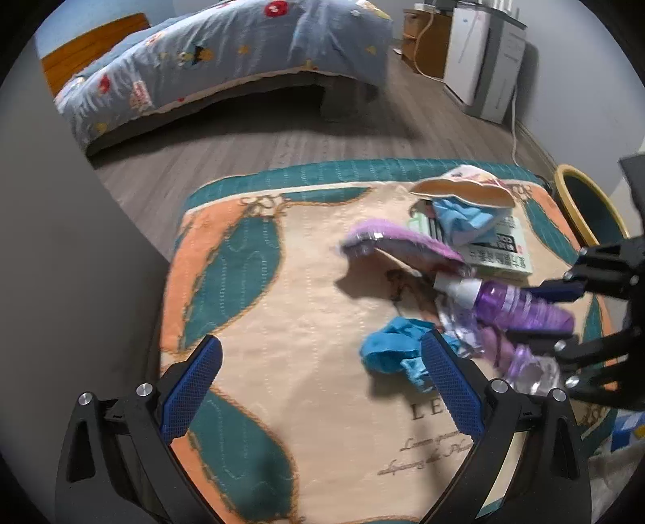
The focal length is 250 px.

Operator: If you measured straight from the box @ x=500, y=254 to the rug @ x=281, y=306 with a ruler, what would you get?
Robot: around 20.5 cm
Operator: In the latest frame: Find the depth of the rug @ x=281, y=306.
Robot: around 19.7 cm
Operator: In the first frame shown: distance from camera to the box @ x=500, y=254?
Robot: around 19.1 cm
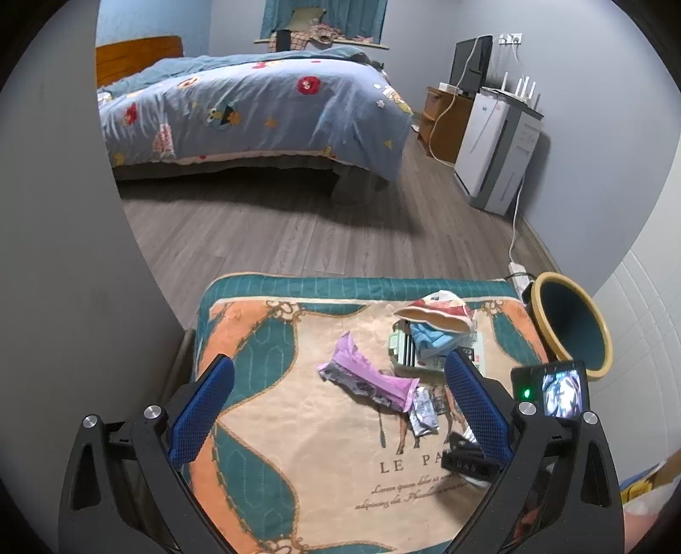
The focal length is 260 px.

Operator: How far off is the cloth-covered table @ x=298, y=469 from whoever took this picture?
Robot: around 21.5 cm
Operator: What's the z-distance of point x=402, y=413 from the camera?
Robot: around 27.2 cm
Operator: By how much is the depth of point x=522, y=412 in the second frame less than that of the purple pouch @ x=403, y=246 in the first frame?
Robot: 11.7 cm
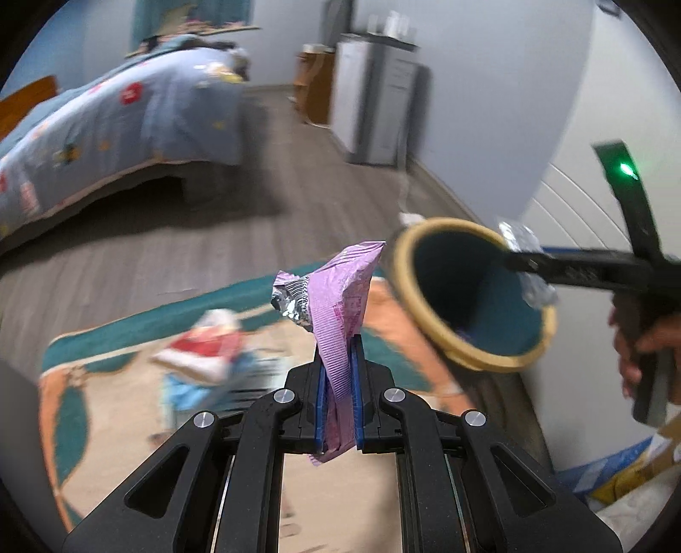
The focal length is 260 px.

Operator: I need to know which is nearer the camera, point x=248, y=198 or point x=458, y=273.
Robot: point x=458, y=273
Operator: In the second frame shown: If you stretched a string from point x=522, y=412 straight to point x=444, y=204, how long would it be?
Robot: around 120.4 cm
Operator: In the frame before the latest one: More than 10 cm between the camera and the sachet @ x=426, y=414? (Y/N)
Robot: Y
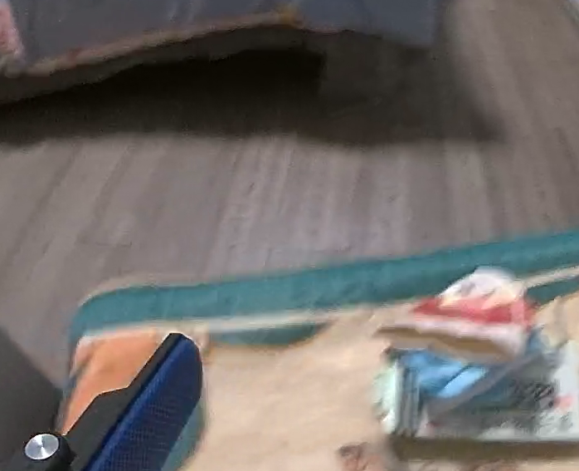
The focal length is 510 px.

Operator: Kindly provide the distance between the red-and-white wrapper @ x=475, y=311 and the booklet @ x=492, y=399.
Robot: around 5.6 cm
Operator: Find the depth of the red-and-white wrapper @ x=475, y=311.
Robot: around 30.1 cm
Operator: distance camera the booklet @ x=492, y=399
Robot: around 27.9 cm
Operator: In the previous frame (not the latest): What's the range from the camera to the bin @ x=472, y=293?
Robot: around 46.4 cm
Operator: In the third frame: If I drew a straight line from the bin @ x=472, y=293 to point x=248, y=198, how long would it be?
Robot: around 74.3 cm
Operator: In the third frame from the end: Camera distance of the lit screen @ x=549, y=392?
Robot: around 14.5 cm
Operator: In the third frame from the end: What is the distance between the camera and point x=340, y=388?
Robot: around 28.6 cm
